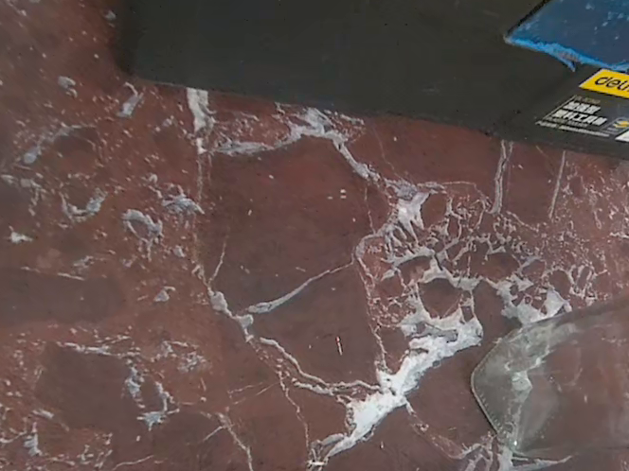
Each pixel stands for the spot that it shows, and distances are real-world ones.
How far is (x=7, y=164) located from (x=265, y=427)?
14.7 centimetres

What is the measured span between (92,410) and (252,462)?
0.229 ft

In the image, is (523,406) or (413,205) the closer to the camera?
(523,406)

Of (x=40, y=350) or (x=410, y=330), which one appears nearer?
(x=40, y=350)

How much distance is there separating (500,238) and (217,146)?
16.6 centimetres

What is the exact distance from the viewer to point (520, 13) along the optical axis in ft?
0.795

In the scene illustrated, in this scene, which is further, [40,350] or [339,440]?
[339,440]

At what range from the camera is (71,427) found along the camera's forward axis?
0.816ft

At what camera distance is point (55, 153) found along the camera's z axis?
280 millimetres

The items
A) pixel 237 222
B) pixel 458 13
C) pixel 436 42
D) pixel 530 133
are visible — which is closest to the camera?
pixel 458 13

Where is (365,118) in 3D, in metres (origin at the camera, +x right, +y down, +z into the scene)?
(0.028, -0.055, 0.349)

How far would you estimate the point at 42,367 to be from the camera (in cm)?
25.2

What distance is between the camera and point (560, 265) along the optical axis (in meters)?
0.376

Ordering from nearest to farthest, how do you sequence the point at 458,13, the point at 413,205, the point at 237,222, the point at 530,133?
the point at 458,13
the point at 237,222
the point at 413,205
the point at 530,133

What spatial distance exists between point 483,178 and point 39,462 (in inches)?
10.47

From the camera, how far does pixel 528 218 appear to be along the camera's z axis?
37.7 cm

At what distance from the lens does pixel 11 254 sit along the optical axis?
26.1 cm

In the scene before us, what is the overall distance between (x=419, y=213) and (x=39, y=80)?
0.187m

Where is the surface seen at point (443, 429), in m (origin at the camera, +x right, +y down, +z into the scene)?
(0.067, 0.094, 0.314)

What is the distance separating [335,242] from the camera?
1.052 ft

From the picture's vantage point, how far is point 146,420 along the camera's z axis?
260 mm

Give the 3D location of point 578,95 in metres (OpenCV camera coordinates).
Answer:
(0.133, -0.063, 0.327)

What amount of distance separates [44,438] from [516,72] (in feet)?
0.817
